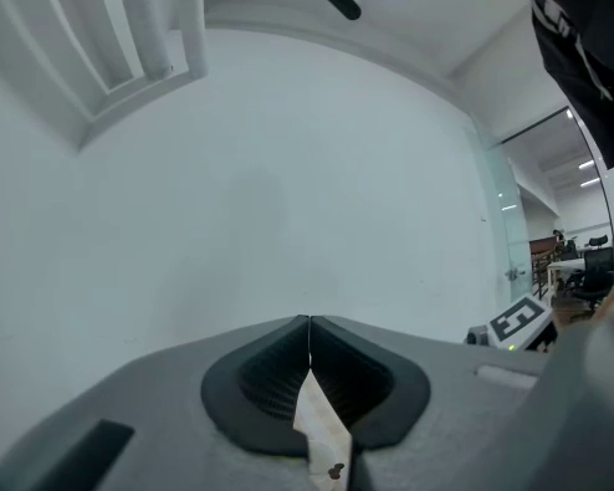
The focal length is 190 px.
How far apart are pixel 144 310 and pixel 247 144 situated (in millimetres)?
688

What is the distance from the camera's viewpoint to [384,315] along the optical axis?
708 millimetres

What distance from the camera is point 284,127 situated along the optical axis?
67.8 centimetres

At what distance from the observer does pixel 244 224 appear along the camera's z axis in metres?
0.607

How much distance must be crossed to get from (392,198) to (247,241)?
2.080 ft

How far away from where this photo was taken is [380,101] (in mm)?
847

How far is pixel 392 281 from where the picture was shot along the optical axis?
0.734 meters

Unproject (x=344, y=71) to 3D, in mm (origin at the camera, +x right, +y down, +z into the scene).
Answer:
(222, -1003, 811)

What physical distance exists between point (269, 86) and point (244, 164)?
1.455ft

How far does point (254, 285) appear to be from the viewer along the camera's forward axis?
23.48 inches

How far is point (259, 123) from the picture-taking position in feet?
2.139

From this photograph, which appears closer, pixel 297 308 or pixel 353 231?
pixel 297 308

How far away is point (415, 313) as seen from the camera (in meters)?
0.750

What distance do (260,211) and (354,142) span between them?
1.749ft

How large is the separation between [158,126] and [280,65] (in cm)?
66.8

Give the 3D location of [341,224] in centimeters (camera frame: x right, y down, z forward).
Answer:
(13.0, -7.9, 69.9)

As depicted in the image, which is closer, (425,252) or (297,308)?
(297,308)

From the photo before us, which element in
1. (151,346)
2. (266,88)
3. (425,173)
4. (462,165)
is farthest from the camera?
(462,165)

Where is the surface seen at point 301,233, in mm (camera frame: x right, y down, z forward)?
(-20, -44, 656)

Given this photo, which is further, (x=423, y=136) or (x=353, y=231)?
(x=423, y=136)

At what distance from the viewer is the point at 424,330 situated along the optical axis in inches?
29.74

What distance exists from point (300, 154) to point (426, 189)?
0.677 metres

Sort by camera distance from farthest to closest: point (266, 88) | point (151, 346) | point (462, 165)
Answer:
point (462, 165) → point (266, 88) → point (151, 346)
